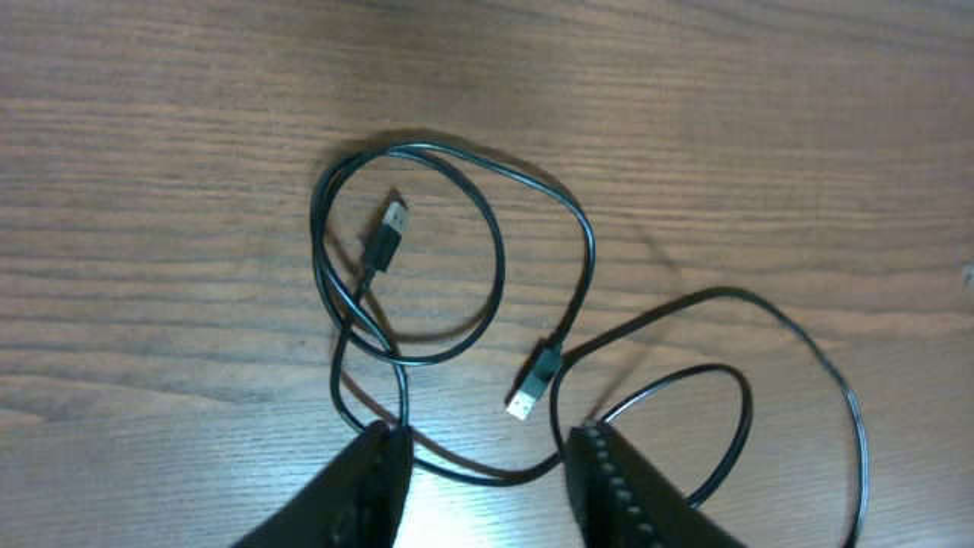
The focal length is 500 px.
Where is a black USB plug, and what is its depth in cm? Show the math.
Pixel: (387, 235)
Endpoints: (370, 269), (401, 203)
Size in pixels = √((401 − 370)² + (269 − 203)²) = 73 px
Real size ≈ 3.6 cm
Depth = focal length × real size / size in pixels = 500 × 3.6 / 73 = 24.7 cm
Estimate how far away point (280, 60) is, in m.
0.232
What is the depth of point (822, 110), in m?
0.307
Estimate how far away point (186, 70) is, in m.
0.223
